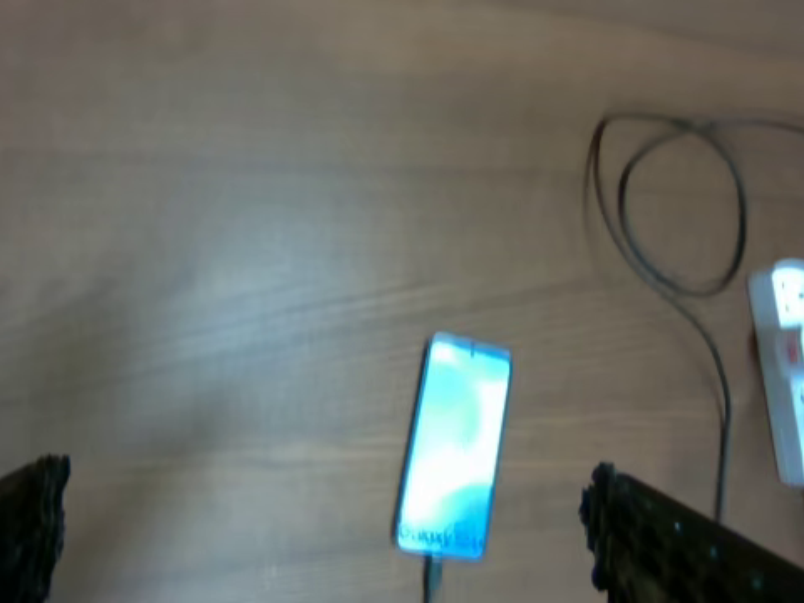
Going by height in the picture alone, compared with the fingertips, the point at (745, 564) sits lower.
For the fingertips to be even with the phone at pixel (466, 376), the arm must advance 286 mm.
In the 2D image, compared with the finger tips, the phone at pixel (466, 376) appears higher.
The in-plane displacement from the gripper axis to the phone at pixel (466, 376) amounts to 102 mm to the right and 166 mm down.
